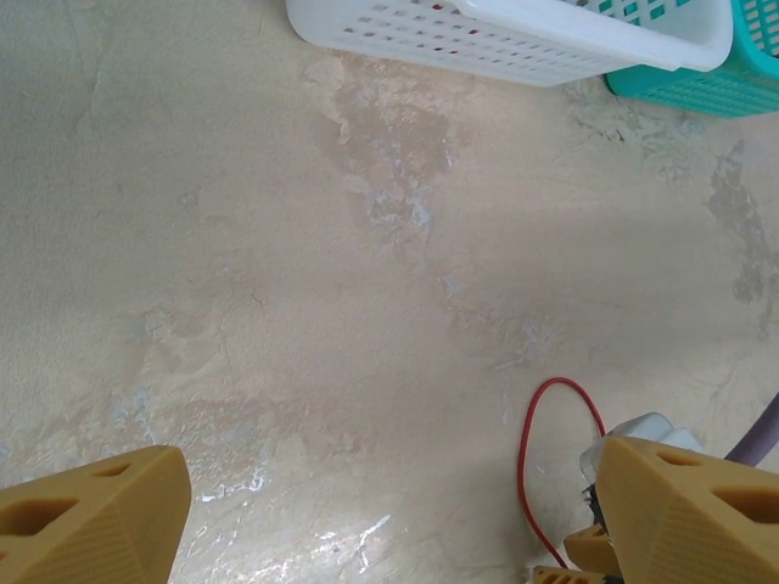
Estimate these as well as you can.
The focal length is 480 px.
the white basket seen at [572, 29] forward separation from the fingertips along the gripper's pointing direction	154 millimetres
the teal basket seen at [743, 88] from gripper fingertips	413 millimetres
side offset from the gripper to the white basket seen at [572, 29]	right by 76 millimetres
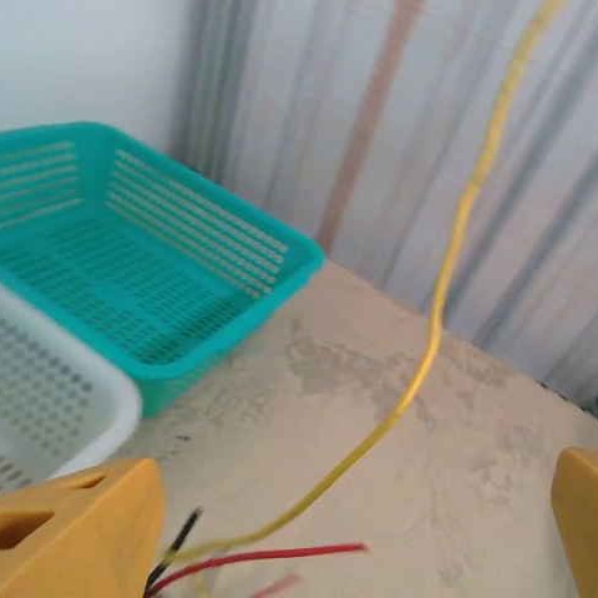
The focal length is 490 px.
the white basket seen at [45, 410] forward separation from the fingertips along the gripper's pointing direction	204 millimetres
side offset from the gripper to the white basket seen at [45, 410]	left by 220 millimetres
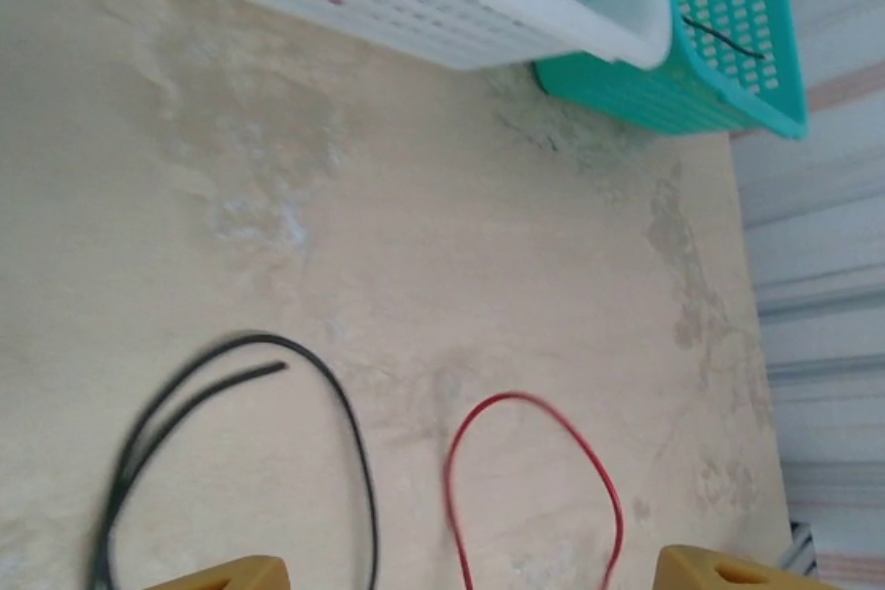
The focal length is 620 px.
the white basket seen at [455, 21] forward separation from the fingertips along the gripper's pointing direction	215 millimetres
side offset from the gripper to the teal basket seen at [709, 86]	right by 132 millimetres
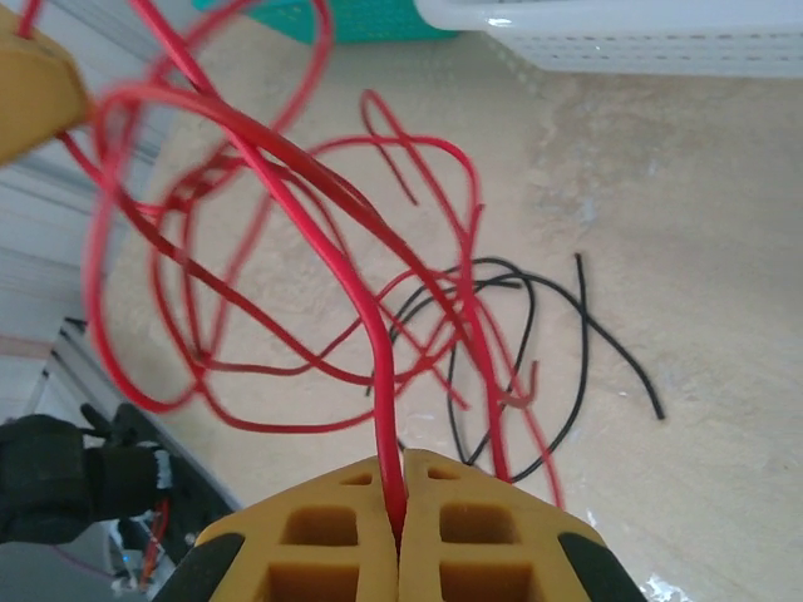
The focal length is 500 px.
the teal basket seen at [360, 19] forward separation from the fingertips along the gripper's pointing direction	377 millimetres
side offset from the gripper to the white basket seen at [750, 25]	right by 127 millimetres
